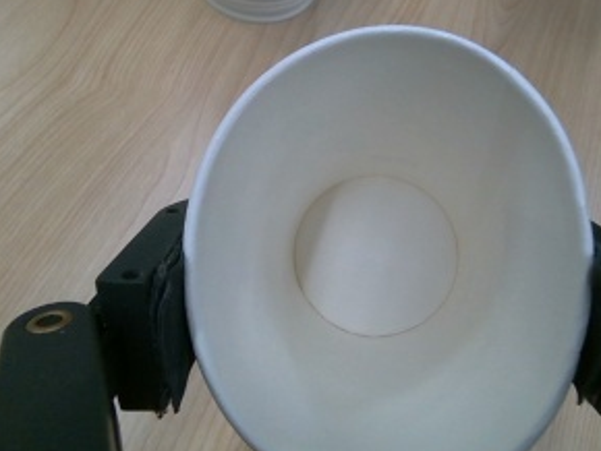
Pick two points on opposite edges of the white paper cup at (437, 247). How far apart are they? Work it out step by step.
True size ≈ 7.1 cm
Opposite edges: (185, 247), (591, 247)
Apparent size = 591 − 185 = 406 px
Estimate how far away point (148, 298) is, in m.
0.069
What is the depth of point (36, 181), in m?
0.200
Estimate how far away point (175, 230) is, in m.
0.085
